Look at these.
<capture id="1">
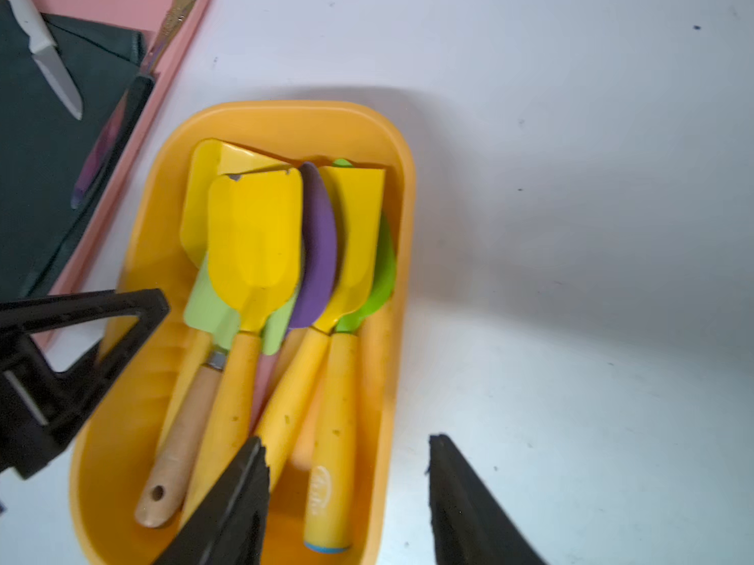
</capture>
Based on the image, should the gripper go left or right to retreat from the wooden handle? Right
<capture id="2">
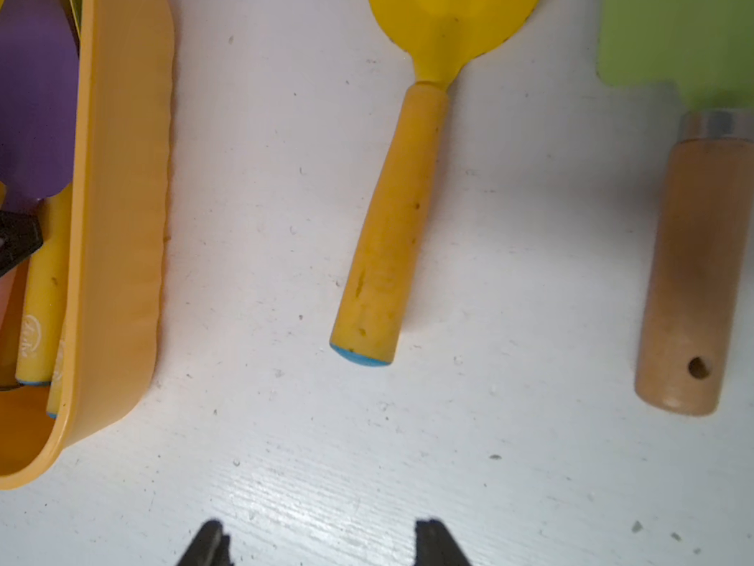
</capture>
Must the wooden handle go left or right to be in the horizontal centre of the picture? Left
